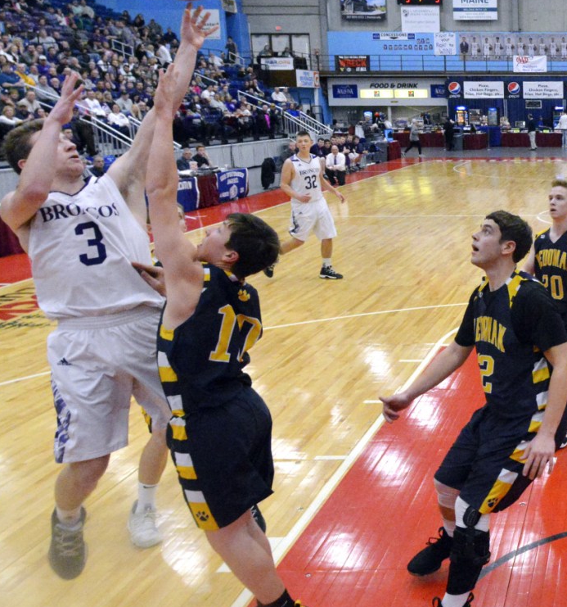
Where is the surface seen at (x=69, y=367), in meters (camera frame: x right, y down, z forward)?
(-0.92, 0.28, 3.67)

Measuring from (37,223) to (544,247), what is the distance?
3.29 meters

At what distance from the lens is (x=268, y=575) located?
3093 mm

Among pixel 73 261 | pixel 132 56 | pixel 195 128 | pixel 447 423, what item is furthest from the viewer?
pixel 132 56

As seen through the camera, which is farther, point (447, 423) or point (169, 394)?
point (447, 423)

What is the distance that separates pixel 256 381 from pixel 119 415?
3244 millimetres

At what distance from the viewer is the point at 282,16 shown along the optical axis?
3808 centimetres

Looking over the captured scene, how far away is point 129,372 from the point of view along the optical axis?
145 inches

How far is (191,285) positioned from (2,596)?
2.00 meters

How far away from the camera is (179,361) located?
2972 mm

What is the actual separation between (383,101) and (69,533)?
36336 millimetres

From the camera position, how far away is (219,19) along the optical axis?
3529 centimetres

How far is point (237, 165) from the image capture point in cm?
2442

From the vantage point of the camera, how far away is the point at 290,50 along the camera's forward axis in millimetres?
37048

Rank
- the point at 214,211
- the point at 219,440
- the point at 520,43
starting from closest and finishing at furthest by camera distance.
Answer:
1. the point at 219,440
2. the point at 214,211
3. the point at 520,43

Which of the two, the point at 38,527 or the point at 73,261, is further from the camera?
the point at 38,527

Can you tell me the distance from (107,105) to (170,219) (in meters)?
19.3

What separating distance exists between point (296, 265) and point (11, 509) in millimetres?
7772

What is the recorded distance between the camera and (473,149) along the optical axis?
36.7 m

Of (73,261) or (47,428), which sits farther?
(47,428)

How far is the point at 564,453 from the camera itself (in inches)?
207

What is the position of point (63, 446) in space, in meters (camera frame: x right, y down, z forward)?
(-0.95, 0.61, 3.67)

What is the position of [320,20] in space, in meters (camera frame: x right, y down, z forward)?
(1.65, -12.64, 38.32)
